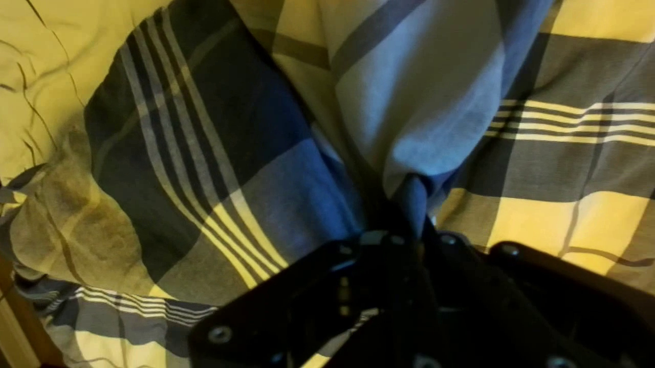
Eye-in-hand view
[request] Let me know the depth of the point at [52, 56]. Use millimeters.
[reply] 399 millimeters
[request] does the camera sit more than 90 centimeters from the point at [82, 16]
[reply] Nope
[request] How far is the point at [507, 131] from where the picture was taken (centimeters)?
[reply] 36.6 centimeters
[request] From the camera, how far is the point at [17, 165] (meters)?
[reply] 0.478 meters
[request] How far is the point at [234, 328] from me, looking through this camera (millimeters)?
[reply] 87 millimeters
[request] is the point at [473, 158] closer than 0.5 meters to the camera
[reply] Yep
